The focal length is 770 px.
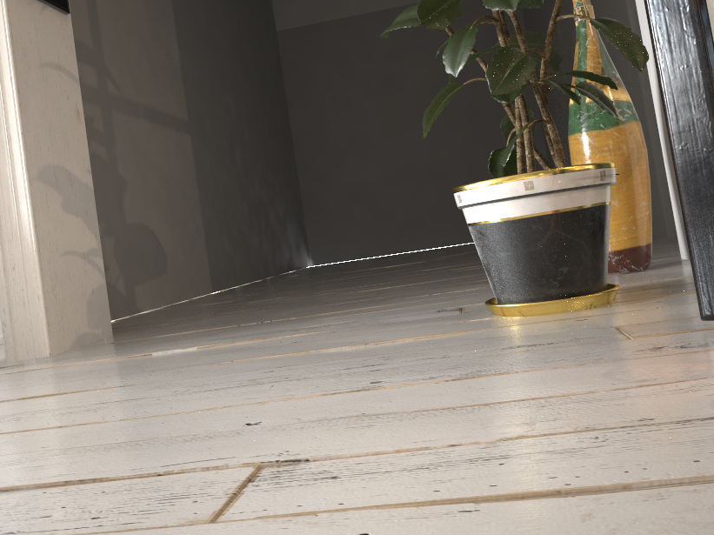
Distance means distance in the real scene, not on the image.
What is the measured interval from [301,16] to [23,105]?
6319 mm

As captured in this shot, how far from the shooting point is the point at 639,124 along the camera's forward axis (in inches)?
87.5

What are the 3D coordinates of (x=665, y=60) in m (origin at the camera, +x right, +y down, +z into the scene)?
(0.48, -0.32, 1.18)

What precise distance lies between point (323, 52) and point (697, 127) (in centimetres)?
744

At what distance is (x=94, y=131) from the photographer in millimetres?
3749

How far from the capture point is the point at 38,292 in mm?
2354

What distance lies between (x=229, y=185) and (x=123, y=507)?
5.23 m

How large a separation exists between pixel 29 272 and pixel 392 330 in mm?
1250

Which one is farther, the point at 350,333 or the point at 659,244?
the point at 659,244

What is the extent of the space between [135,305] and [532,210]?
2842 mm

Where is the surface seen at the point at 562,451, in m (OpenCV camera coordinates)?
(0.18, 0.16, 0.71)

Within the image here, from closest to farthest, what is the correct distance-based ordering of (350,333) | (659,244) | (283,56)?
(350,333), (659,244), (283,56)

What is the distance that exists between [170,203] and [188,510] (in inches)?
161

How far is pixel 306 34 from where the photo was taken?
8243 mm

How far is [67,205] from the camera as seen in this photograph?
2.55 metres

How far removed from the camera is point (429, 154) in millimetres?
8126

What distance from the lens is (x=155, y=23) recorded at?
4737mm

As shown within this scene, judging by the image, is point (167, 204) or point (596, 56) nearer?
point (596, 56)

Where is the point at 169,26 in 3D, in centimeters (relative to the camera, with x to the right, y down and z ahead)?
(-125, -160, 498)

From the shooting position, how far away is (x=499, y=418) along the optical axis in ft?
2.78

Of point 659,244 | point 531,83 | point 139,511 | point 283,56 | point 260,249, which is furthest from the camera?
point 283,56

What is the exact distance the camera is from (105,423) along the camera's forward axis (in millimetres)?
1156

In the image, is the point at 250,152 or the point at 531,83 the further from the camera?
the point at 250,152
